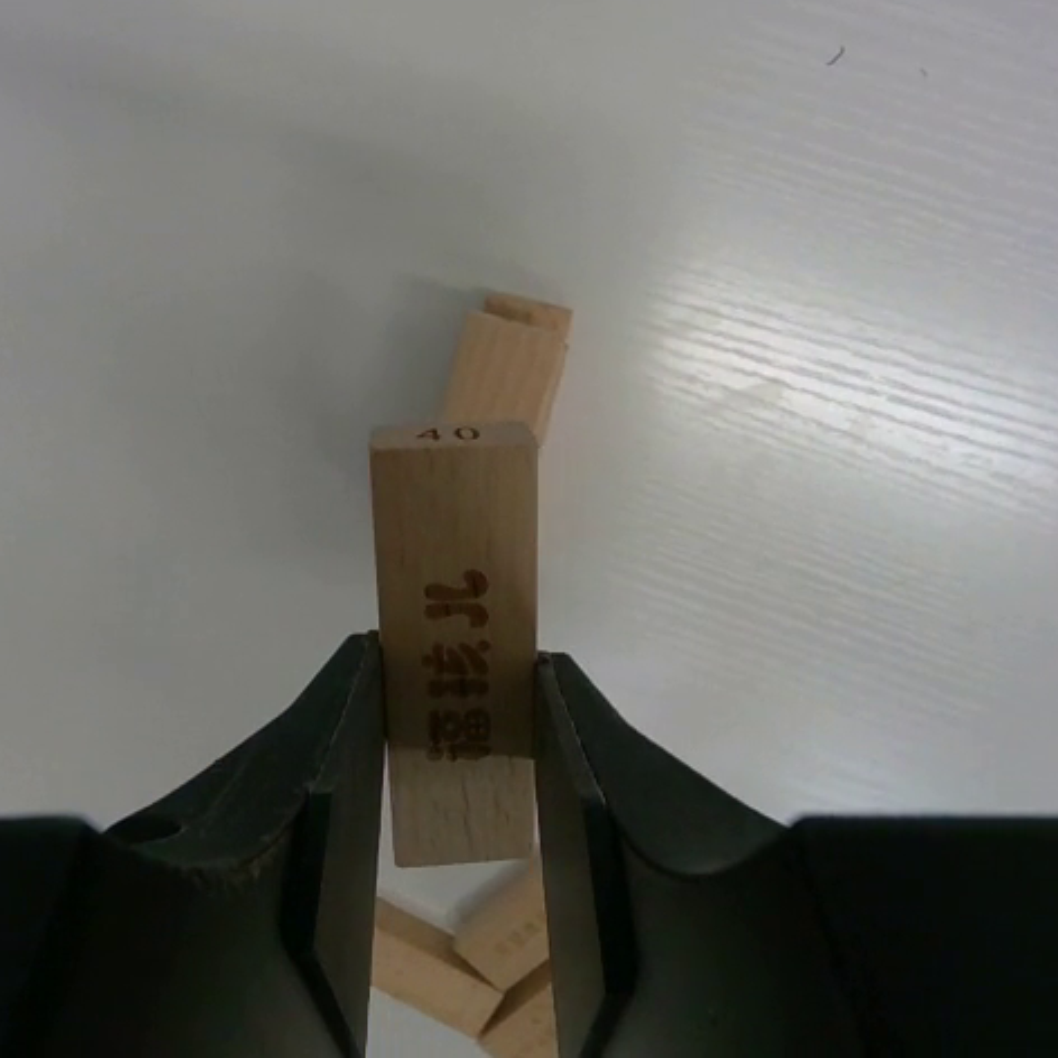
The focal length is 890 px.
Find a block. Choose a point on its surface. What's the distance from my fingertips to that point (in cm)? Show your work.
Where the fingertips would meet: at (457, 659), depth ≈ 14.9 cm
Block: at (420, 969), depth ≈ 31.2 cm
Forward = object depth − fingertip depth = 31.2 − 14.9 = 16.3 cm
Right of the fingertips ≈ -1.6 cm
Down from the fingertips ≈ 13.5 cm
Straight-line distance = √(forward² + right² + down²) = √(16.3² + (-1.6)² + 13.5²) = 21.2 cm
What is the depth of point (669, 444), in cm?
26.5
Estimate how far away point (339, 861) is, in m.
0.084
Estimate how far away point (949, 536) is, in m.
0.260
